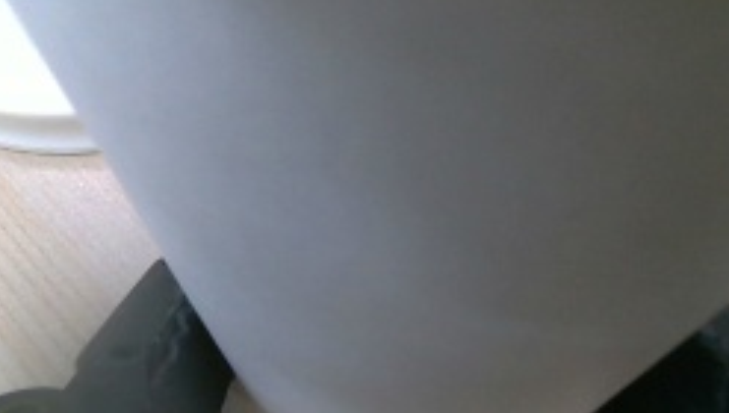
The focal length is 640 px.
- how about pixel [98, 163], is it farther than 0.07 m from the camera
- yep
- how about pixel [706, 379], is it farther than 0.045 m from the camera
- yep
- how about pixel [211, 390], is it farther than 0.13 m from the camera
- nope
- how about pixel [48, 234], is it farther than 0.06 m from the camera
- yep
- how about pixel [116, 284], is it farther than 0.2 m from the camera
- nope
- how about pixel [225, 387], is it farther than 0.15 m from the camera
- nope
